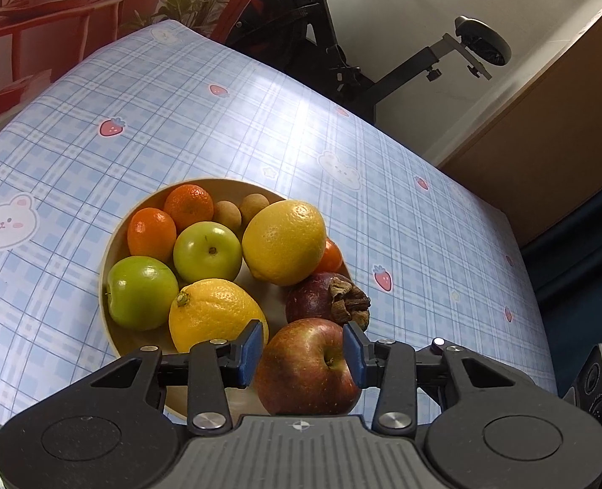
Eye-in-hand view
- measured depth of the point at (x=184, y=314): 0.166 metres.
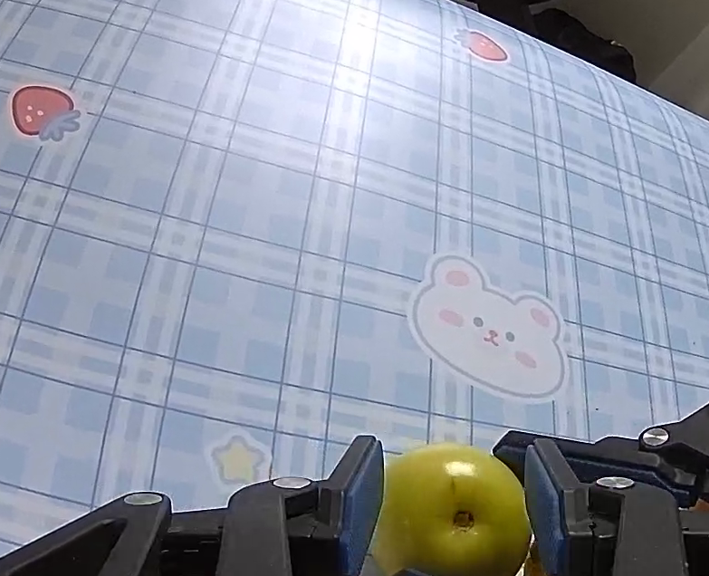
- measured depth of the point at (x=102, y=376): 0.194 metres.
